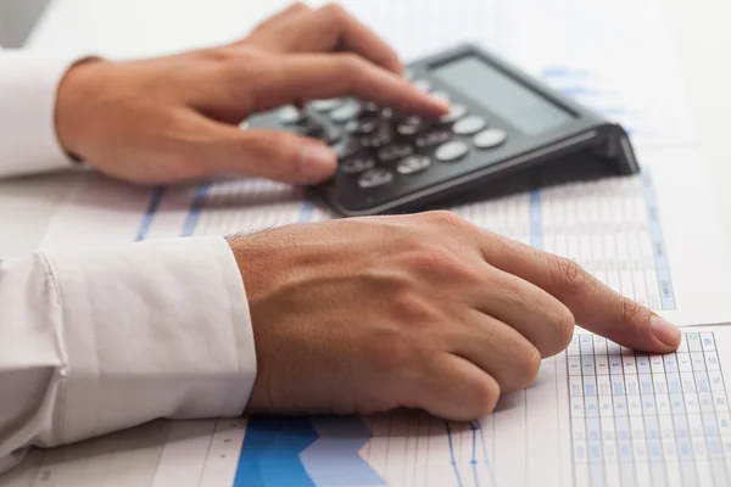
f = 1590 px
hey which is further back, the shirt cuff at (151, 336) or the calculator keypad The calculator keypad.
Can you measure the calculator display screen at (502, 95) to the calculator at (455, 140)? [metres] Around 0.046 metres.
Is the width of the shirt cuff at (151, 336) above 0.2 metres? Write 1 for yes and 0 for no. 0
